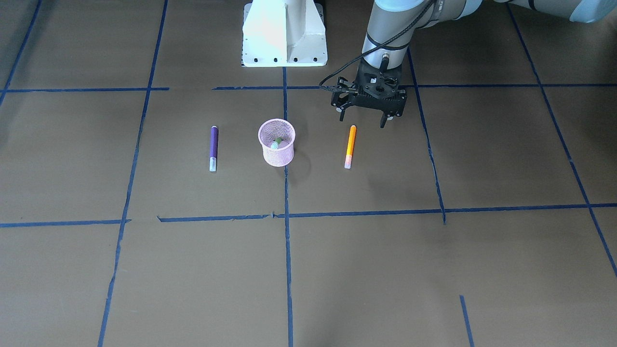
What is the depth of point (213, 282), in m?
0.759
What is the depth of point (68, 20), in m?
1.069
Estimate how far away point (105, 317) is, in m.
0.725
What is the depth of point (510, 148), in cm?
94.7
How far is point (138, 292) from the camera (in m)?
0.749
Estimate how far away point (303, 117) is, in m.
0.957
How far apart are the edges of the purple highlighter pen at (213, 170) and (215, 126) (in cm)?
13.1
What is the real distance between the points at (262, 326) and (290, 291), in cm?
9.4
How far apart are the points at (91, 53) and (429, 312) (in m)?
1.187
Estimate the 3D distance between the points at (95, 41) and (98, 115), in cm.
28.5
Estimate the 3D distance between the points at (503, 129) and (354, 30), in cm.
56.2
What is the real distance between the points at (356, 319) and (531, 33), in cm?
110.7
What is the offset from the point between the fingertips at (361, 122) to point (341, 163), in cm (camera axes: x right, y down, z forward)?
-3.1, 8.5, 15.1
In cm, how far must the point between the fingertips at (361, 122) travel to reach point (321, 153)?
19.2
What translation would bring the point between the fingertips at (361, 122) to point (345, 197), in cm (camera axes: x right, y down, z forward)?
-2.3, 17.5, 11.6
